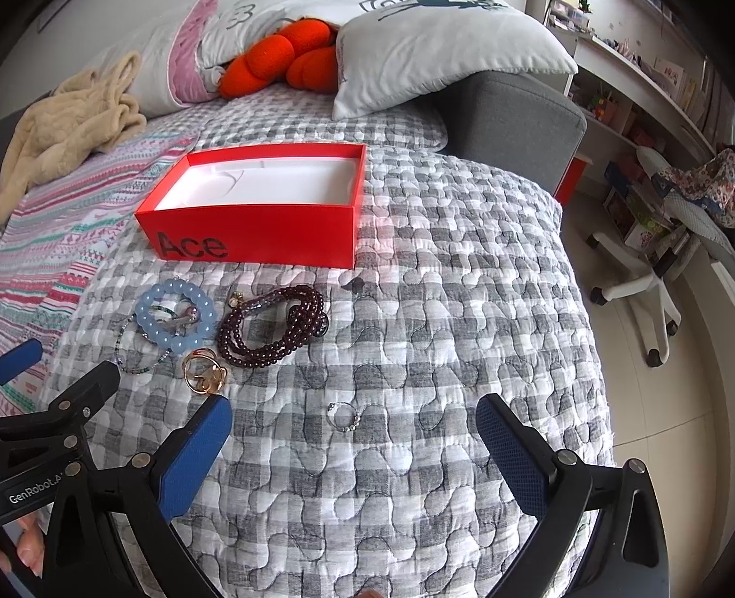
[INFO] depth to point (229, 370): 16.5 centimetres
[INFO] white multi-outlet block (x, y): No white multi-outlet block in view
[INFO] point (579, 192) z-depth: 121.5 centimetres
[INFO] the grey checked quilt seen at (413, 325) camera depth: 19.0 centimetres
